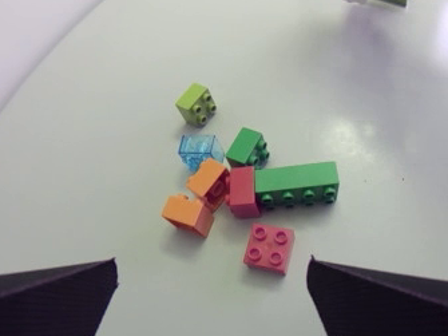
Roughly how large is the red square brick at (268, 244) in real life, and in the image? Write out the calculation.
Actual size: about 3.2 cm
Edges: (263, 269), (273, 226)
Size in the image = sqrt((273 - 263)^2 + (269 - 226)^2) = 44 px
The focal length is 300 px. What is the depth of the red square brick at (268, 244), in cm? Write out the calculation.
Distance from the camera = focal length * actual size / size in the image = 300 * 3.2 / 44 = 21.8 cm
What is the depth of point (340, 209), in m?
0.23
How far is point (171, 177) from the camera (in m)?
0.29
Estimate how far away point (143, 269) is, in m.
0.26
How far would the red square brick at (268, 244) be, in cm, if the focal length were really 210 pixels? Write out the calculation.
Distance from the camera = focal length * actual size / size in the image = 210 * 3.2 / 44 = 15.3 cm
